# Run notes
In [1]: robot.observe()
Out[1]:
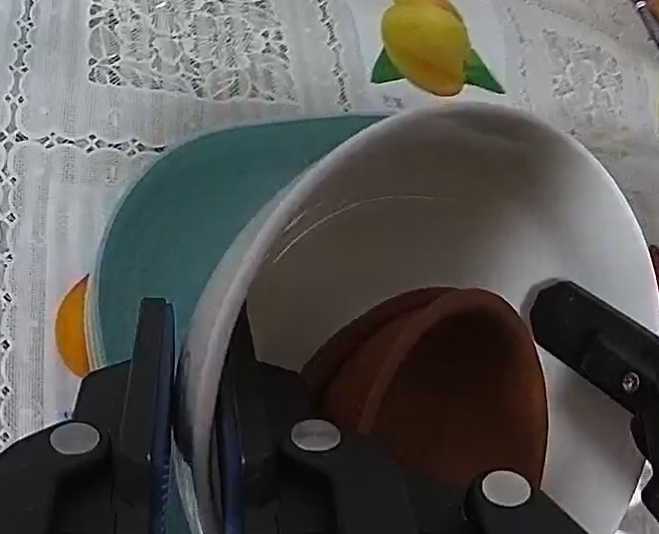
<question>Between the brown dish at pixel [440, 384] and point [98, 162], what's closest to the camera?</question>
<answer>the brown dish at pixel [440, 384]</answer>
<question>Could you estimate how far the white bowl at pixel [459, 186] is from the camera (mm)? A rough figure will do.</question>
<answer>149 mm</answer>
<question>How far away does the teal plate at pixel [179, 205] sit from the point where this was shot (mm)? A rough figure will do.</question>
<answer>148 mm</answer>
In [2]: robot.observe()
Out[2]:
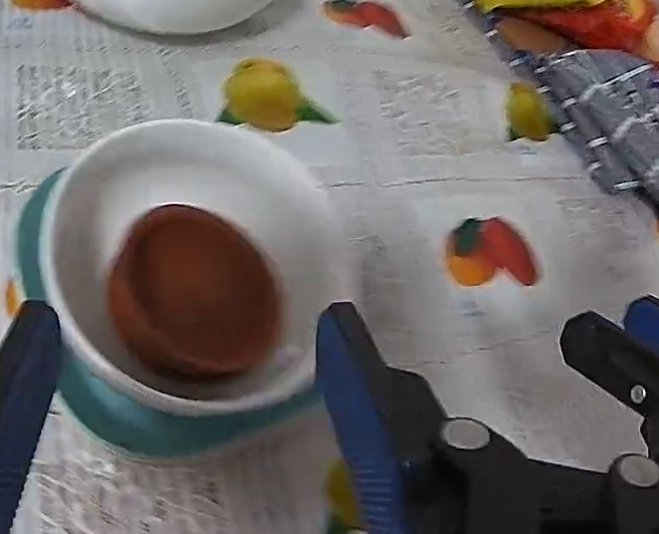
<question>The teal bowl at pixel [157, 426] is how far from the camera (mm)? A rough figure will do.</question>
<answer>215 mm</answer>
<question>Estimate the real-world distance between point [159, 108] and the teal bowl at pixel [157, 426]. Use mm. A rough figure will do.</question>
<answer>202 mm</answer>
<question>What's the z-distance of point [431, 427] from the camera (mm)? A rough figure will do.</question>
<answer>89 mm</answer>
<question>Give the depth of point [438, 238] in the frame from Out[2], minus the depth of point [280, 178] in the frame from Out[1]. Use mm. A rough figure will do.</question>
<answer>219 mm</answer>
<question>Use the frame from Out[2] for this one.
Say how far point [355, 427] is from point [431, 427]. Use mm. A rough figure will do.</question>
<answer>15 mm</answer>
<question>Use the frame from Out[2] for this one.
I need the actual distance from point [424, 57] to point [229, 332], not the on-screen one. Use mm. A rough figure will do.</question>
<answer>349 mm</answer>
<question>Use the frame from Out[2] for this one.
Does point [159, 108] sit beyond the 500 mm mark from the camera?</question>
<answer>no</answer>
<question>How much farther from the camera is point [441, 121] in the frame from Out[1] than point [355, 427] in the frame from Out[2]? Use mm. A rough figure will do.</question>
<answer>32 mm</answer>
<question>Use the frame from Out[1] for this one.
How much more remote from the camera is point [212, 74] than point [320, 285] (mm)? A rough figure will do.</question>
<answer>77 mm</answer>
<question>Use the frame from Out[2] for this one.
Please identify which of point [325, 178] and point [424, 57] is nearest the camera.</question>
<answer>point [325, 178]</answer>
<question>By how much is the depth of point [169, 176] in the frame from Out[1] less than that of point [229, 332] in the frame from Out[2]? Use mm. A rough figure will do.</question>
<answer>82 mm</answer>
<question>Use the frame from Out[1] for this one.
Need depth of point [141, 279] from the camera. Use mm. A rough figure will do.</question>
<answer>141 mm</answer>
